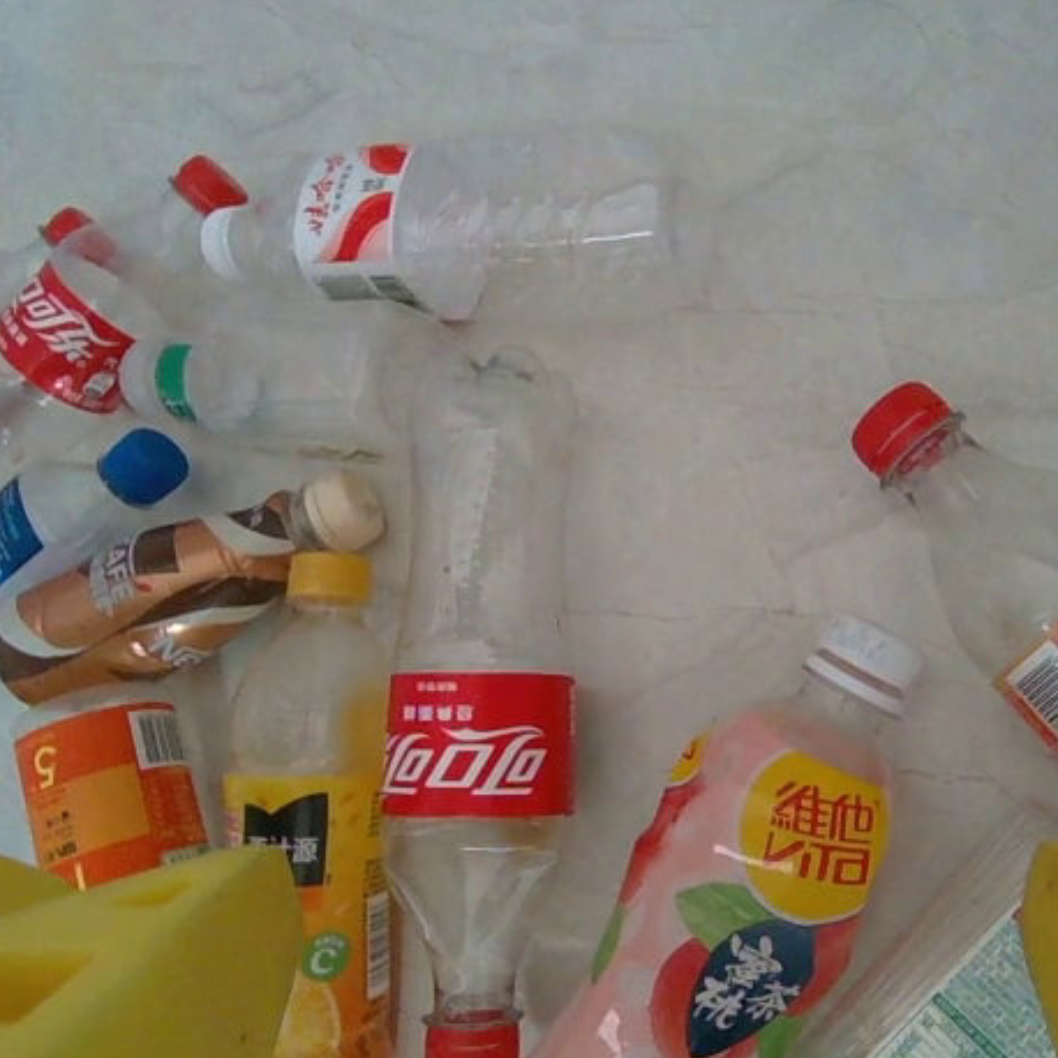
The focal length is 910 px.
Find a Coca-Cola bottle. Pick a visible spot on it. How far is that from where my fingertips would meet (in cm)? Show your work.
Where the fingertips would meet: at (657, 890), depth ≈ 9.3 cm
Coca-Cola bottle: at (477, 777), depth ≈ 28.4 cm
Ahead = object depth - fingertip depth = 28.4 - 9.3 = 19.1 cm
Right of the fingertips ≈ -5.3 cm
Down from the fingertips ≈ 3.7 cm
Distance = √(ahead² + right² + down²) = √(19.1² + (-5.3)² + 3.7²) = 20.2 cm
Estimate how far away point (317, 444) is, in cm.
35.3
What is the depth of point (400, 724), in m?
0.292
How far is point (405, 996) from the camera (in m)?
0.335
